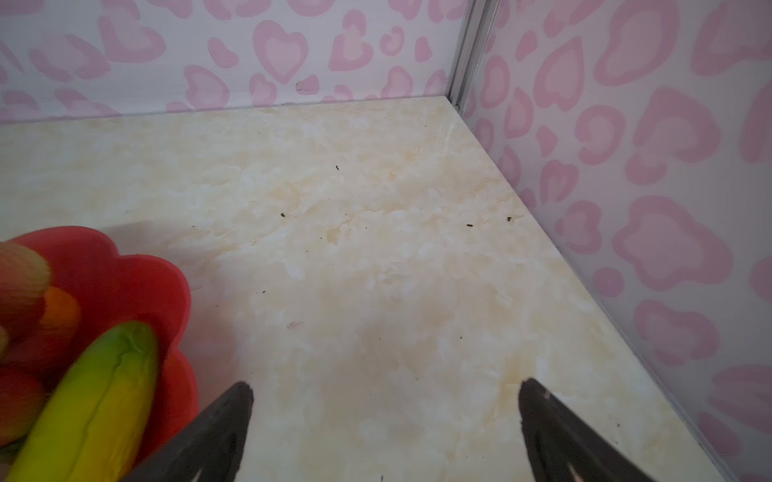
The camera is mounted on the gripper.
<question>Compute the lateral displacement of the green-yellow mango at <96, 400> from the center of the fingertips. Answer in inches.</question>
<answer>6.0 to the left</answer>
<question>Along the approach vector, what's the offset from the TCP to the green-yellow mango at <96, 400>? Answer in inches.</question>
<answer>1.3</answer>
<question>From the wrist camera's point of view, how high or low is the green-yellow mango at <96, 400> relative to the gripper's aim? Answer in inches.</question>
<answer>1.9 down</answer>
